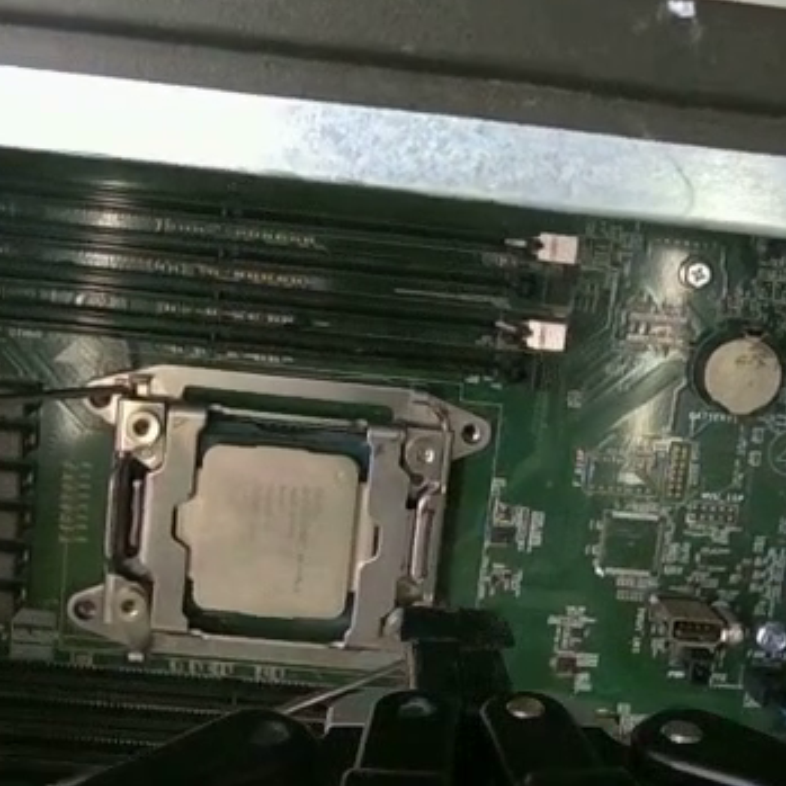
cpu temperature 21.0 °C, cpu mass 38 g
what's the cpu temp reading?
21.0 °C
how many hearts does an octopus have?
Three hearts
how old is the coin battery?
Can't tell from the photo
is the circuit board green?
Yes, it's green
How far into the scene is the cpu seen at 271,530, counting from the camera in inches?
9
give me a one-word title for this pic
Motherboard
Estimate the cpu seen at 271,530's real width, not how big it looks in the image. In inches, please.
2
